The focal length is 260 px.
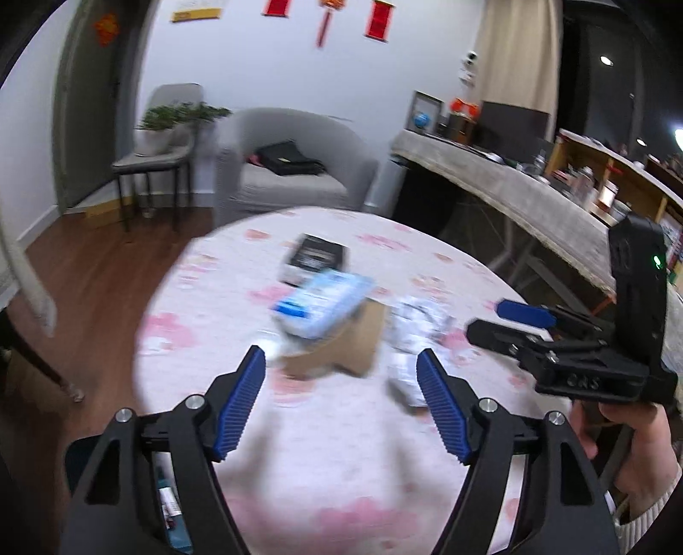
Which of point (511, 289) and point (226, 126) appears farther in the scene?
point (226, 126)

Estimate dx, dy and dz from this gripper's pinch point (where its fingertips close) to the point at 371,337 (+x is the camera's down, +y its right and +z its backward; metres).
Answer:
(0.005, 0.024, -0.057)

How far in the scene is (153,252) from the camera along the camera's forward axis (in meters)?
1.031

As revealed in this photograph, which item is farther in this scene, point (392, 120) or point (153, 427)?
point (392, 120)

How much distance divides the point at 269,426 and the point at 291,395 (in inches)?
1.13

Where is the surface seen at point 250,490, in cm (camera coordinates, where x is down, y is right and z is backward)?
(11.6, -4.9, -10.6)

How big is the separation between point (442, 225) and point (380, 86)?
1.033 metres

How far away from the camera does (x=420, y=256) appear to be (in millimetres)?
377

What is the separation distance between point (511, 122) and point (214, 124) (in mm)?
1753

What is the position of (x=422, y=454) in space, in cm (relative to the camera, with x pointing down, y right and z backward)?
(11.6, 5.7, -14.4)

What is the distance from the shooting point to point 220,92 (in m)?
1.100

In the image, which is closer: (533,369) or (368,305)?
(533,369)

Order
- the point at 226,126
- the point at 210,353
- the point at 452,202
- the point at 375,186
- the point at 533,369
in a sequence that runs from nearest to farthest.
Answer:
the point at 533,369 < the point at 210,353 < the point at 226,126 < the point at 452,202 < the point at 375,186

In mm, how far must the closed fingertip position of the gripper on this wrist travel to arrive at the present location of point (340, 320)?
59

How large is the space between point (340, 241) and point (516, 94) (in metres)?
1.675

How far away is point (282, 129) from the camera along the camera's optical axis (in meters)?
1.273

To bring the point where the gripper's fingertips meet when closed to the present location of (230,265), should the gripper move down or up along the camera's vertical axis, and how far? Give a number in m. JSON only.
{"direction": "up", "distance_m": 0.053}

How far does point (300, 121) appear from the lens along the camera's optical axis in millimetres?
1285

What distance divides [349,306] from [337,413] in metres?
0.078

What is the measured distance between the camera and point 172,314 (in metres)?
0.191

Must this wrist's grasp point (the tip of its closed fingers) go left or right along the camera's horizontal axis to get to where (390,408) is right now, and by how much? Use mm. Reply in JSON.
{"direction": "right", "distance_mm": 37}

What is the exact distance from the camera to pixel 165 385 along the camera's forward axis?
14.2cm

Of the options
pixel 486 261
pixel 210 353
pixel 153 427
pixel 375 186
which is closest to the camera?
pixel 153 427

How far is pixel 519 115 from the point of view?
100.9cm

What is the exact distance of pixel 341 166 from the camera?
3.822 ft

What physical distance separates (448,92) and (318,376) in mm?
1990

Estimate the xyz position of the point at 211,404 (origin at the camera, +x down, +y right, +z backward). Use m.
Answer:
(0.041, -0.043, -0.074)
